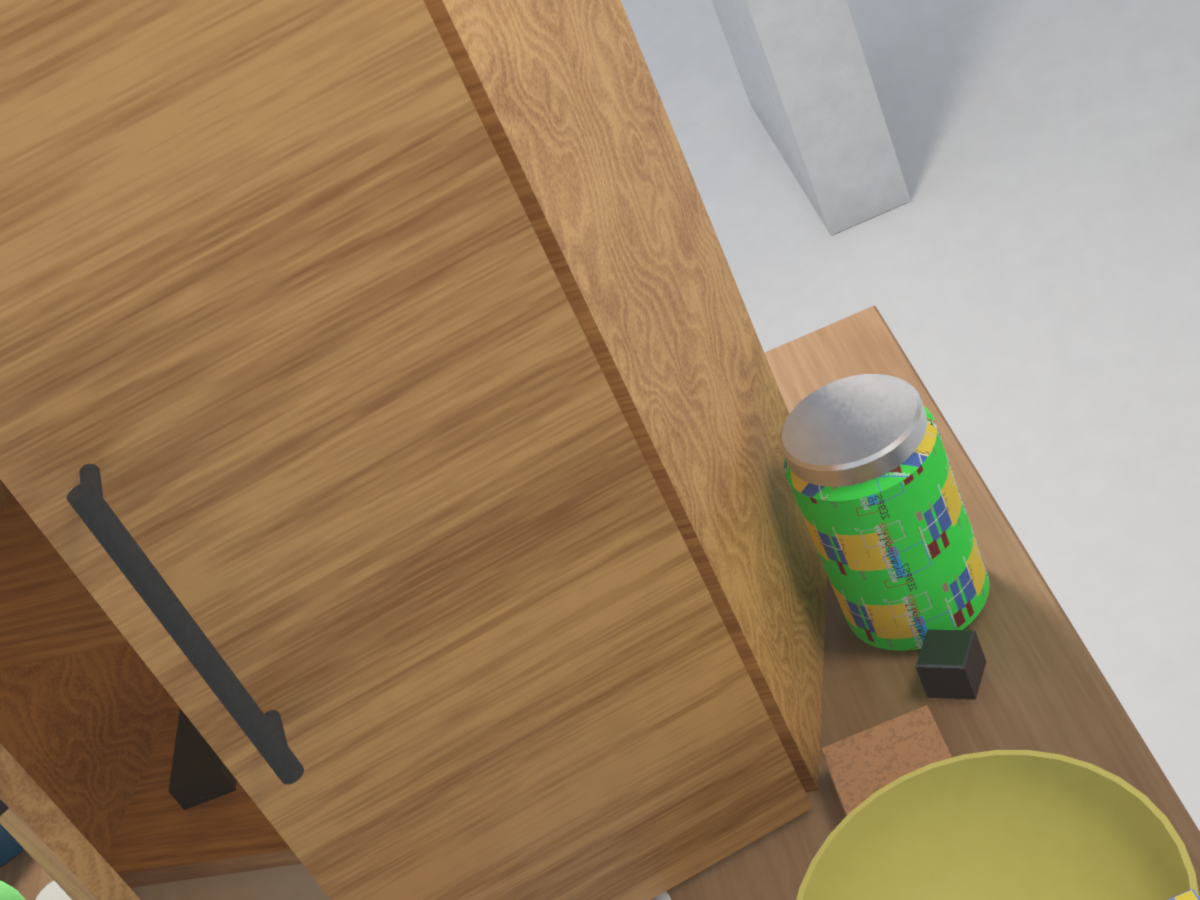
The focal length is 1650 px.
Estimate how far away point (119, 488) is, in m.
0.65
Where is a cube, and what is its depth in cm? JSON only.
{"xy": [951, 664], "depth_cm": 86.9}
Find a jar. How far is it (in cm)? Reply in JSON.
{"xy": [884, 510], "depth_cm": 85.6}
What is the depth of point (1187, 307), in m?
2.56
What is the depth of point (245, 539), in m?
0.68
